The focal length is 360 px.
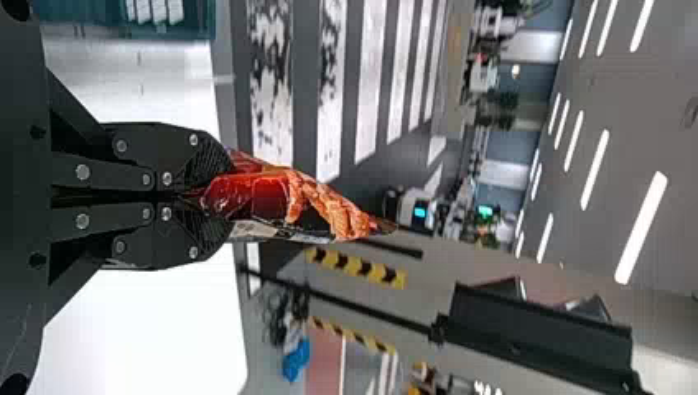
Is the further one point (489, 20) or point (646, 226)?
point (489, 20)

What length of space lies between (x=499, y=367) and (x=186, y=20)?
2.724m

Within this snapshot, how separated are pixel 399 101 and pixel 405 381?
9.086 m

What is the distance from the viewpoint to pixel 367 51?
3130mm

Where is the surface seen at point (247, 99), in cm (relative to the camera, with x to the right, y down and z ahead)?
(-52.3, -49.7, 183.8)

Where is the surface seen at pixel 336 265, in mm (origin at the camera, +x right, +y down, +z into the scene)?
(-96, 536, 2735)

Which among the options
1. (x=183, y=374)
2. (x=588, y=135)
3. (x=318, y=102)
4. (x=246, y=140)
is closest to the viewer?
(x=183, y=374)

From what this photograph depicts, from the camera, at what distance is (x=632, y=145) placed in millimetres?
4229

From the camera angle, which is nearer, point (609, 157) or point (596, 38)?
point (609, 157)

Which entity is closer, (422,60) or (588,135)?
(422,60)

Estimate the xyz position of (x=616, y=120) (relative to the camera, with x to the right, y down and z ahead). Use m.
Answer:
(3.808, -1.069, 5.037)

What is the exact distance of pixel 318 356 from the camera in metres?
3.492

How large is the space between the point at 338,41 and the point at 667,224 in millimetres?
3165

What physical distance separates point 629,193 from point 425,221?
7.621ft

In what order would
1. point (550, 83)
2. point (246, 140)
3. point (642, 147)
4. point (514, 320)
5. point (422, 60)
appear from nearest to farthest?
1. point (514, 320)
2. point (246, 140)
3. point (642, 147)
4. point (422, 60)
5. point (550, 83)

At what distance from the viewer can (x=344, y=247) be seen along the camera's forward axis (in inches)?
113.62

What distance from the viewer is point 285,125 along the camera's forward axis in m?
2.211

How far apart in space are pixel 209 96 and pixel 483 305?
149.2 centimetres

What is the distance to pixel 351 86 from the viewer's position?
2968 millimetres

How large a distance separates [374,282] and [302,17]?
183.8 cm

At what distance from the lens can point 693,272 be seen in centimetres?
256.3

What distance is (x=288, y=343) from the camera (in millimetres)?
2733

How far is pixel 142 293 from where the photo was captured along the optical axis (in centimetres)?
57.8
